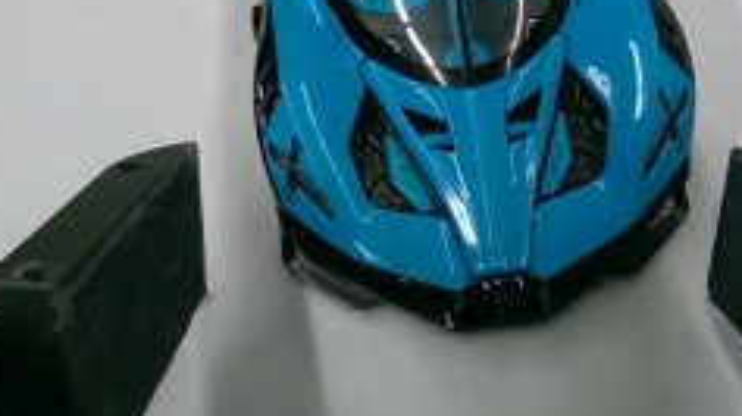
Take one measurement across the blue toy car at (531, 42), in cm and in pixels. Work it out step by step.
Physical size: about 6.5 cm
Endpoints: (258, 42), (684, 42)
Apparent size = 684 - 258 = 426 px
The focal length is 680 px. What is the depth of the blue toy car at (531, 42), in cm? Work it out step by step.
Distance from the camera = focal length * physical size / apparent size = 680 * 6.5 / 426 = 10.4 cm
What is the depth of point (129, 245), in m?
0.071
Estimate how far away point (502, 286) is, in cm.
9.6
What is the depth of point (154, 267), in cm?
7.7
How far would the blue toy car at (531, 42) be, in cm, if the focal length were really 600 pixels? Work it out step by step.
Distance from the camera = focal length * physical size / apparent size = 600 * 6.5 / 426 = 9.2 cm
